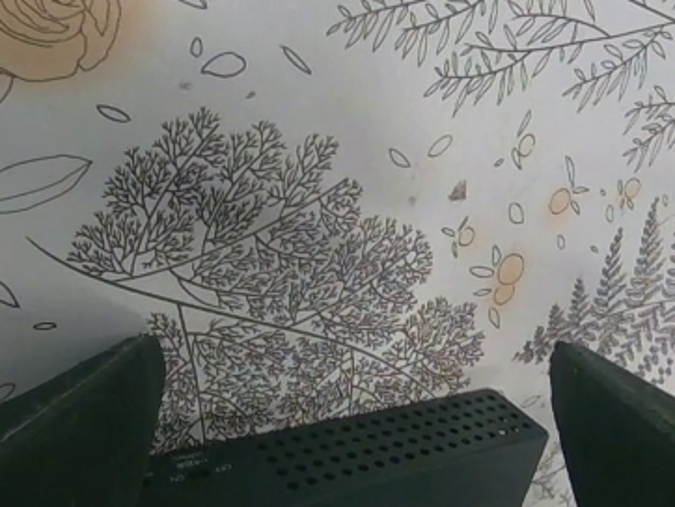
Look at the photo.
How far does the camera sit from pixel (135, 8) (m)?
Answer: around 0.123 meters
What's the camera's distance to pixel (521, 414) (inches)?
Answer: around 8.5 inches
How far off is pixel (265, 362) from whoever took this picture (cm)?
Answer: around 17.1 centimeters
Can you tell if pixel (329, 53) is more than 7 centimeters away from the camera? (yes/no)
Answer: yes
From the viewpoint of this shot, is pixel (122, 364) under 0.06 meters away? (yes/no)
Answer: no
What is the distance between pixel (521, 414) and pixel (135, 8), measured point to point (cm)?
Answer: around 15.7 centimeters
